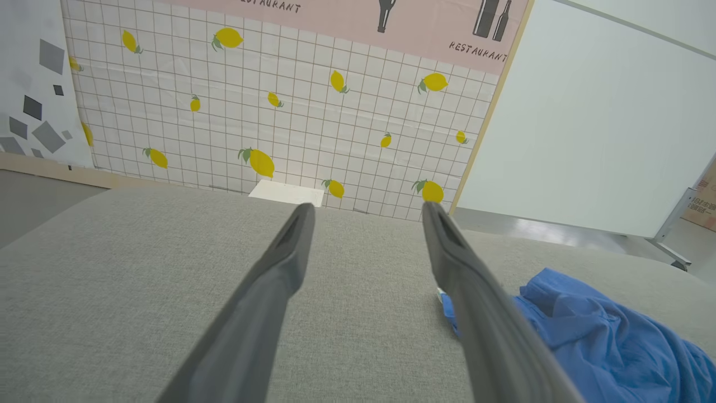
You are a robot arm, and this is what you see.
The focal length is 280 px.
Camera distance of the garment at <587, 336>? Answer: about 207 mm
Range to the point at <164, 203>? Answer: about 373 mm
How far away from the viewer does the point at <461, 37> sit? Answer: about 743 mm
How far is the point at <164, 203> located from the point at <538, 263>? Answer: about 543 mm
